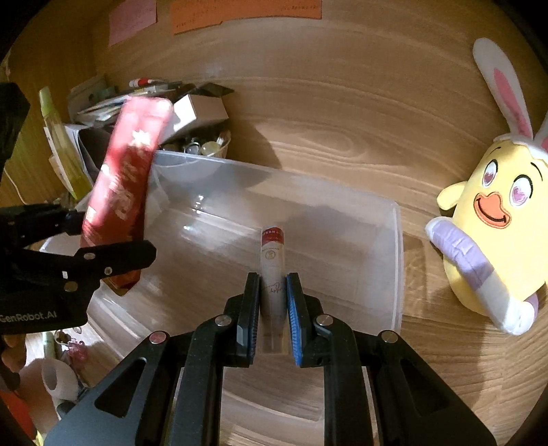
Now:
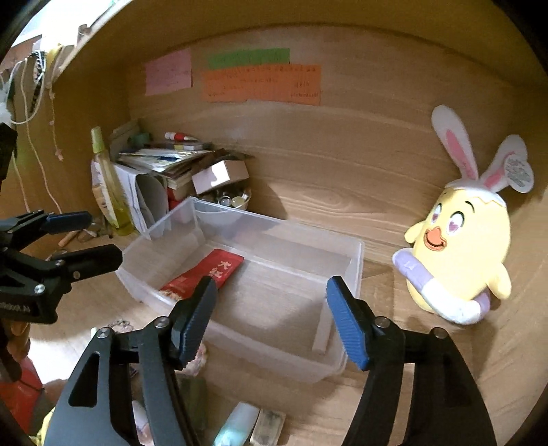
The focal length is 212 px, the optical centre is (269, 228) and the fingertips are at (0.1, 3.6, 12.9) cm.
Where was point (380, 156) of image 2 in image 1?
[407, 87]
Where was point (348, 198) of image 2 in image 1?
[363, 143]
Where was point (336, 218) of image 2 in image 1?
[347, 170]
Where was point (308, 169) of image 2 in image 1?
[308, 102]
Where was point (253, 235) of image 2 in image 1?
[236, 194]
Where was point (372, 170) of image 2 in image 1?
[394, 106]
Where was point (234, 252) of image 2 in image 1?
[210, 219]
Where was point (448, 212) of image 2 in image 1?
[510, 174]
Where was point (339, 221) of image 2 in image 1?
[350, 174]
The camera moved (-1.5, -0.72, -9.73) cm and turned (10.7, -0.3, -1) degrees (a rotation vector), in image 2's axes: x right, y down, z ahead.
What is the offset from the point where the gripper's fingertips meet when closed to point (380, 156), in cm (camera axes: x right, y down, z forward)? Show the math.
Same point in image 1: (407, 87)
Lens distortion: too large to triangulate
Depth by eye ~ 27.2 cm
Right of the camera ~ 16.4 cm
Down from the camera ~ -10.7 cm
From the fingertips = (right, down, depth) - fingertips = (16.4, -10.7, 27.2) - (0.1, 3.6, 12.9) = (16.3, -14.3, 14.3) cm
Would closing now pinch that exact spot? no
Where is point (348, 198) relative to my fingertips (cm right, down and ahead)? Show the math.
Same point in image 1: (363, 143)
Lens distortion: too large to triangulate
Depth by eye ~ 33.1 cm
Right of the camera ~ 13.0 cm
Down from the camera ~ -4.9 cm
From the fingertips = (right, down, depth) - fingertips = (13.0, -4.9, 33.1) - (0.1, 3.6, 12.9) = (12.9, -8.5, 20.2) cm
Would closing now pinch that exact spot? no
